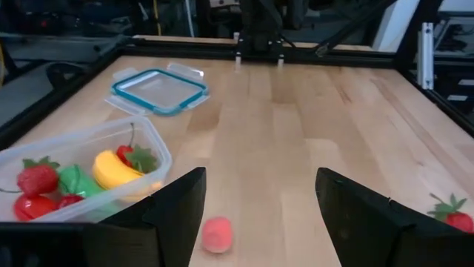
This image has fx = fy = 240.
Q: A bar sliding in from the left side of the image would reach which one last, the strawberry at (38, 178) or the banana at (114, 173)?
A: The banana.
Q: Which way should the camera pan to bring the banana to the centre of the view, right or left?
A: Left.
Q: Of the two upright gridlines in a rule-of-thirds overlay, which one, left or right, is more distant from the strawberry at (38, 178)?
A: Right.
